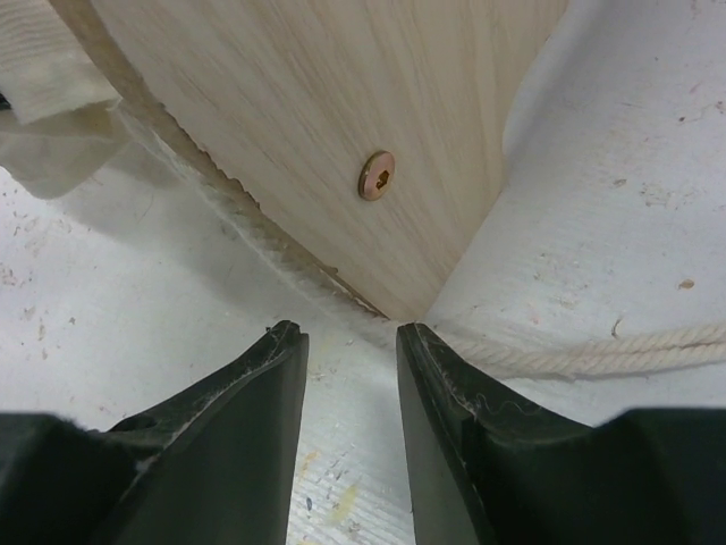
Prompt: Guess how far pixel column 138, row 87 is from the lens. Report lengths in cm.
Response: 6.4

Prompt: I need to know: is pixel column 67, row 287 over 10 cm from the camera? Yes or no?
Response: yes

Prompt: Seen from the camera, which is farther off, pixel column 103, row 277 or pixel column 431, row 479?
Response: pixel column 103, row 277

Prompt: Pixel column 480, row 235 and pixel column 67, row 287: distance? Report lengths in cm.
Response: 21.9

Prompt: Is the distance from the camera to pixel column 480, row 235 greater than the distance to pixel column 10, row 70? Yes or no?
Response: yes

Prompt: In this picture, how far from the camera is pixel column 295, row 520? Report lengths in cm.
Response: 19.1

